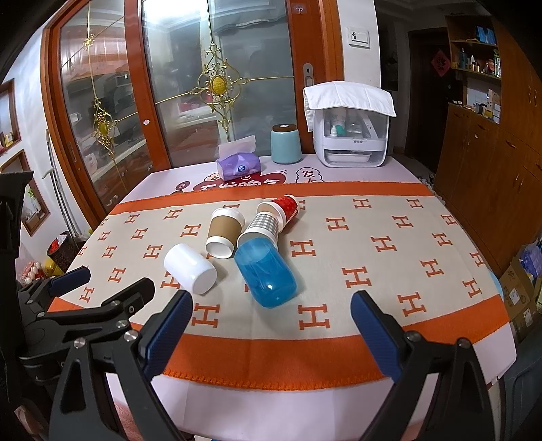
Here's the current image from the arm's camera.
Depth reading at the spot at [430, 160]? A rough figure will do.
The camera is 84 inches from the spot at [430, 160].

Depth reading at the spot at [260, 62]? A rough figure will do.
The camera is 24 inches from the spot at [260, 62].

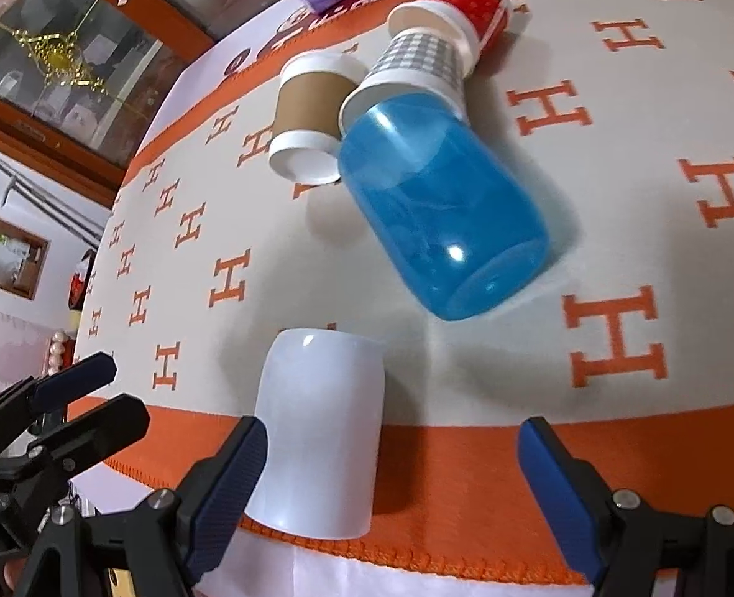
Depth reading at the spot at [656, 289]? A rough figure will do.
The camera is 5 inches from the spot at [656, 289].

Depth reading at the spot at [125, 298]? A rough figure will do.
The camera is 16 inches from the spot at [125, 298].

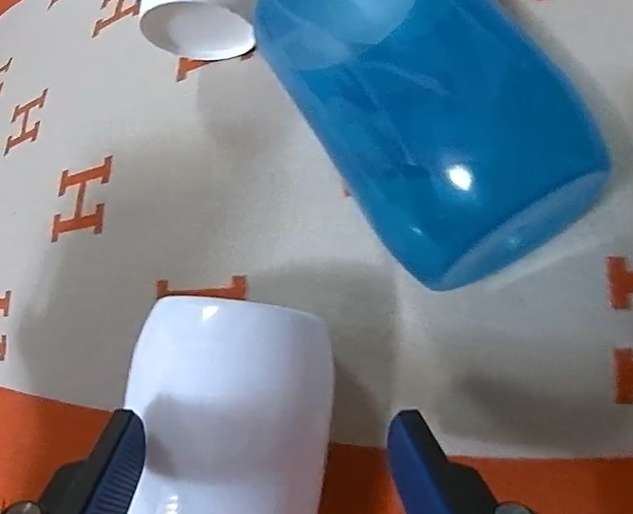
Depth reading at the spot at [564, 194]? A rough figure will do.
The camera is 4 inches from the spot at [564, 194].

Depth reading at the spot at [605, 422]? A rough figure will do.
The camera is 5 inches from the spot at [605, 422].

